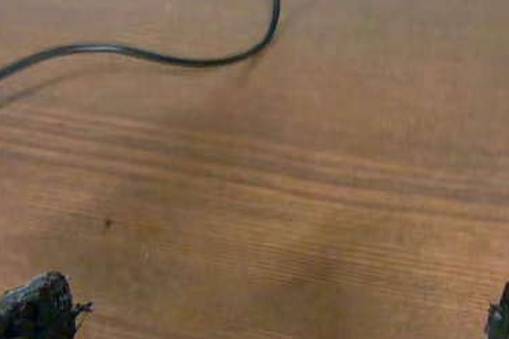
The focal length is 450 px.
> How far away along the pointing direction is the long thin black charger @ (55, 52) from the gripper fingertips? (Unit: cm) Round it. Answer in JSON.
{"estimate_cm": 21}
